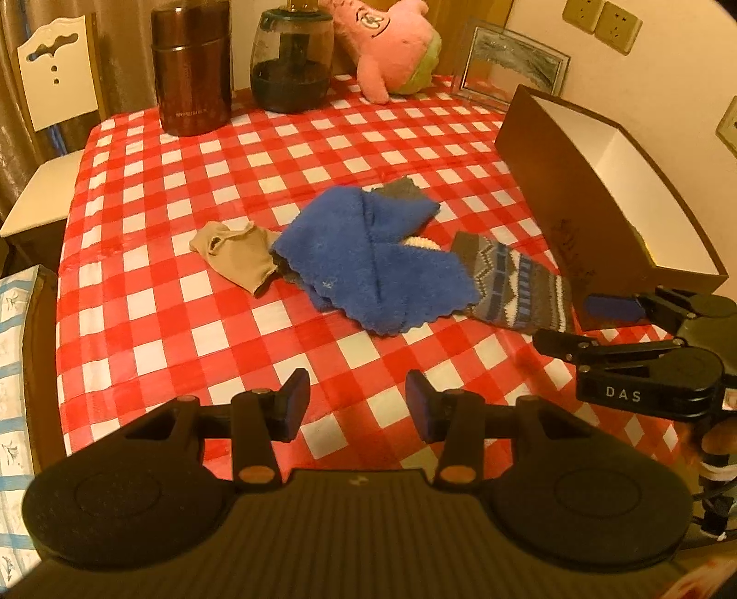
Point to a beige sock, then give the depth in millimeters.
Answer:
[235, 258], 279 millimeters

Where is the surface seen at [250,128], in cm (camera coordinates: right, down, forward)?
(-15.3, -23.4, 43.0)

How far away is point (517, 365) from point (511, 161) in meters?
0.314

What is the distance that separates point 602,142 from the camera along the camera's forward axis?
464mm

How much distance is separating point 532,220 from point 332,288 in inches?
11.60

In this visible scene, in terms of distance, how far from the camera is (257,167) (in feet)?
1.253

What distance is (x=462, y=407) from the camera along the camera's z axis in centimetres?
9.2

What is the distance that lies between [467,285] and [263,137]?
1.077 ft

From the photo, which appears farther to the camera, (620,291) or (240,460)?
(620,291)

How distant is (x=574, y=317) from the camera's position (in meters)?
0.321

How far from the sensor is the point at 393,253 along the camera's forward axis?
0.981 feet

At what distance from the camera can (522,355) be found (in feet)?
0.949

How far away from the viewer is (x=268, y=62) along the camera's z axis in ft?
1.304

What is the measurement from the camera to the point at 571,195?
1.055ft

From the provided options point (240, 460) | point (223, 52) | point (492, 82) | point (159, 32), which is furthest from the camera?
point (492, 82)

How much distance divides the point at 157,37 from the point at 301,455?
0.485 meters

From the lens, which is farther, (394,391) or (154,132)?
(154,132)

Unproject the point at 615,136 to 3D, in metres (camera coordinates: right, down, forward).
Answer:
(0.466, -0.285, 0.444)
